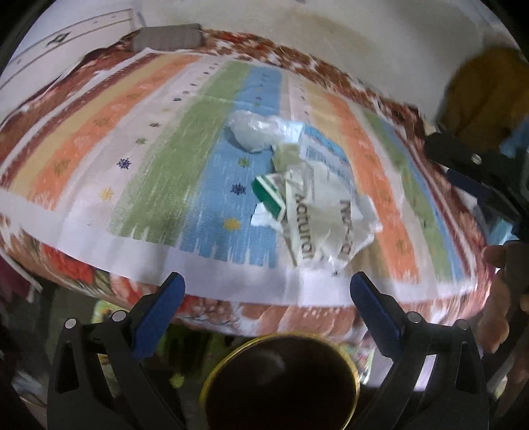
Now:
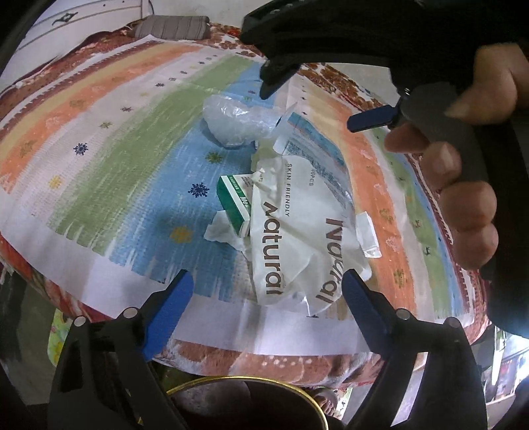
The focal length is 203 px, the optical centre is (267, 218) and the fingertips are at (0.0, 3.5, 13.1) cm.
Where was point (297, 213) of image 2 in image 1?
[320, 199]
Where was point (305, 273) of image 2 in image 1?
[328, 240]
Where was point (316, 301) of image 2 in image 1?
[337, 260]
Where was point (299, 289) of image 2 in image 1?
[325, 252]
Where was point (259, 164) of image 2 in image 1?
[288, 167]
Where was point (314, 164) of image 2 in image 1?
[326, 164]
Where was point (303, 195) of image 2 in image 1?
[322, 187]
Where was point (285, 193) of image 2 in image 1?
[311, 187]
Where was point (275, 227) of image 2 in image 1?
[304, 210]
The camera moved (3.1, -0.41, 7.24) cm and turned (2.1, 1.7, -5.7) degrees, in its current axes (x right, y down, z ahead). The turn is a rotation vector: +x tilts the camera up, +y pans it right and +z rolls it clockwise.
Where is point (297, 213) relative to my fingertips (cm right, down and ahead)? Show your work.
Same point in image 1: (320, 199)
Lens distortion: too large to triangulate
Estimated depth ~ 14.4 cm
Right of the camera = (x - centre x) * depth / focal length = (297 - 267) * 14.4 / 203 = 2.1 cm
Down from the camera = (y - centre y) * depth / focal length = (213 - 218) * 14.4 / 203 = -0.4 cm
Offset = (right, down, depth) - fingertips = (2.1, -0.4, 14.4) - (0.0, 3.5, 13.1) = (2.1, -3.9, 1.3) cm
Is that point where the fingertips would close? no
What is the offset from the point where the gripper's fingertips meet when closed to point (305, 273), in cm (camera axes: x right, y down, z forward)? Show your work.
Same point in image 1: (328, 240)
Lens distortion: small
With the camera's turn undone = (328, 240) rotated by (-2.1, -1.7, 5.7) degrees = (319, 253)
Shift in y = 253 - 273 = -20 px
Pixels from centre = 253 - 218 = 35 px
Depth = (focal length * move down - pixels from centre * move ahead) / shift = (203 * (-0.41) - 35 * 7.24) / (-20) = (-83.23 - 253.4) / (-20) = -336.63 / (-20) = 16.8 cm
Right of the camera ~ 3.3 cm
Down from the camera ~ 4.7 cm
Offset = (right, down, depth) - fingertips = (3.3, 4.7, 16.8) - (0.0, 3.5, 13.1) = (3.3, 1.2, 3.7) cm
Is that point where the fingertips would close? no
